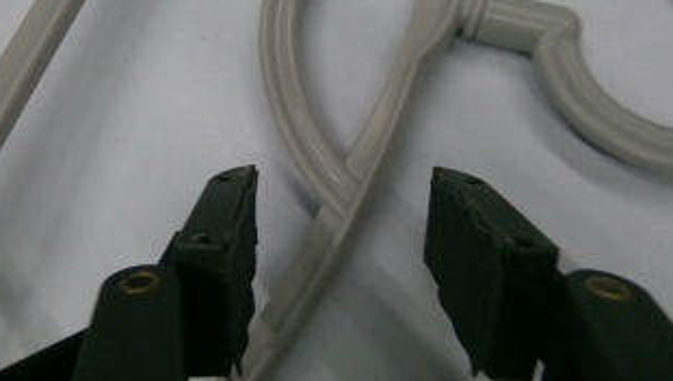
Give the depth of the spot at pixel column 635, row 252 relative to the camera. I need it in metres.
around 0.110 metres
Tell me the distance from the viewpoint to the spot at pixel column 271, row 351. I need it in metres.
around 0.104 metres
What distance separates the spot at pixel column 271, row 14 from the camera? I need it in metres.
around 0.125 metres
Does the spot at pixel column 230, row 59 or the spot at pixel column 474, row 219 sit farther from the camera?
the spot at pixel column 230, row 59
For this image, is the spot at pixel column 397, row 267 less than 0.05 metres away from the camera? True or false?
false
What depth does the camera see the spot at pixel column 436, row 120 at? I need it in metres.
around 0.121 metres
